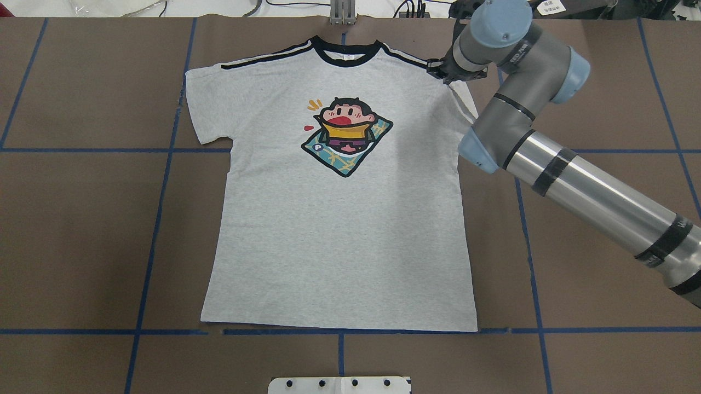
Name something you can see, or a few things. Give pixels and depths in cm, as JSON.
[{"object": "aluminium frame post", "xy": [342, 12], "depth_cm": 99.2}]
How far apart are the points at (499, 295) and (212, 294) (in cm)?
58.6
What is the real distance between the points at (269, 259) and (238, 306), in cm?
11.0
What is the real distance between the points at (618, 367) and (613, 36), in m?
0.834
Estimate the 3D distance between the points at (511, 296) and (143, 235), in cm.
78.7
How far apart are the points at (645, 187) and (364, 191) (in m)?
0.644
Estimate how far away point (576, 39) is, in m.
1.023
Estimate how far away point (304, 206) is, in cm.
85.1
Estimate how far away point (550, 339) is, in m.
0.758
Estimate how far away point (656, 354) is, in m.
0.755
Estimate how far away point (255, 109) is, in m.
0.930
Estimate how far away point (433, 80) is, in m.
0.950
